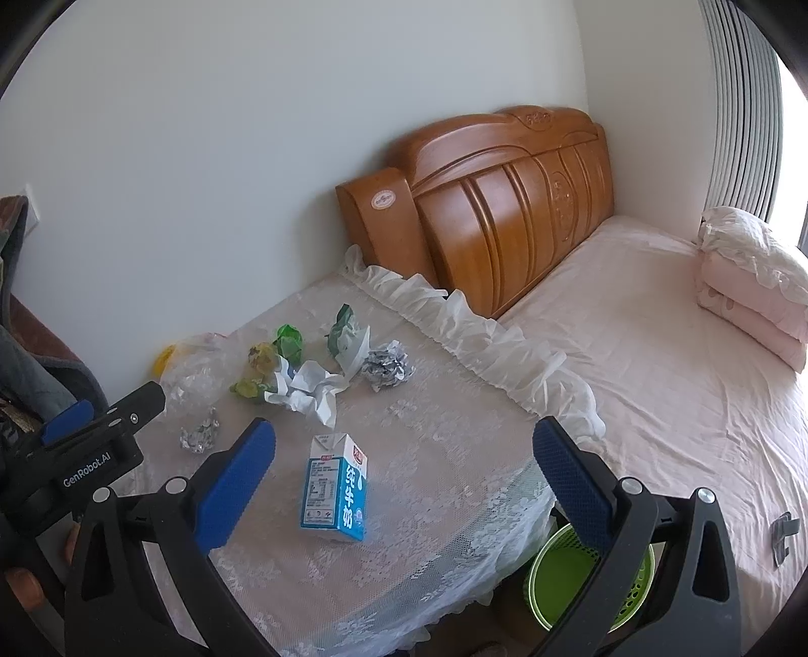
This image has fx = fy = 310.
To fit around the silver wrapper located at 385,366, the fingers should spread 63 millimeters.
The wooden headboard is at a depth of 724 millimeters.
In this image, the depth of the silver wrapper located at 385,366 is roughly 408 millimeters.
